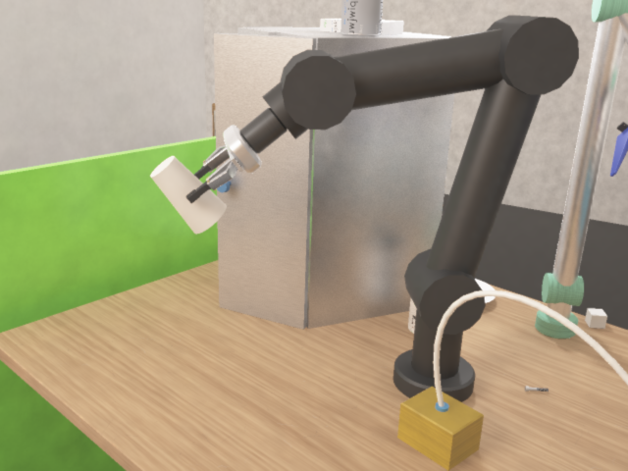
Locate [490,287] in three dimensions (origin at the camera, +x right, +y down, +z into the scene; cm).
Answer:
(39.4, 11.8, 146.0)

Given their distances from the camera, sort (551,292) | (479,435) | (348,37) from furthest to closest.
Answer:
1. (551,292)
2. (348,37)
3. (479,435)

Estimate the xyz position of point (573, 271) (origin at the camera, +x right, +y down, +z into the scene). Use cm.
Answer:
(49.6, 6.9, 125.2)

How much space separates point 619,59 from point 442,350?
0.575 meters

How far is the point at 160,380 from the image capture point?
109.8 centimetres

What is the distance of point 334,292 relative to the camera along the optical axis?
128.7 cm

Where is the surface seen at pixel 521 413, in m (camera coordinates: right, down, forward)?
(0.333, 0.286, 1.049)

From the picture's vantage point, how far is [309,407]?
1041 millimetres

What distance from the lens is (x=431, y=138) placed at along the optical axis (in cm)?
126.1

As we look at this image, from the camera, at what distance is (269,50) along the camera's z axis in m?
1.133

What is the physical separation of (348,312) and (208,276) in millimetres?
381

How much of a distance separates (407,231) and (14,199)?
78.4 centimetres

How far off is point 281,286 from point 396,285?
24.7 centimetres

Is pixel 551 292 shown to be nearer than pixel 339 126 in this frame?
No

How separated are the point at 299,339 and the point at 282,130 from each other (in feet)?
1.531

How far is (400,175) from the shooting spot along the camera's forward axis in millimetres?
1260

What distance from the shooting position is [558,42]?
2.890 ft

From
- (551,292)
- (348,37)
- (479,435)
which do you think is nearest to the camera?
(479,435)

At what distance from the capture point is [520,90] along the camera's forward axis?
90.6 centimetres

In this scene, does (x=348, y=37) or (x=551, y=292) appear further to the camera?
(x=551, y=292)

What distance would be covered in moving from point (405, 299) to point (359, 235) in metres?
0.197

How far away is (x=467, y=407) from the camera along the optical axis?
94.9 centimetres
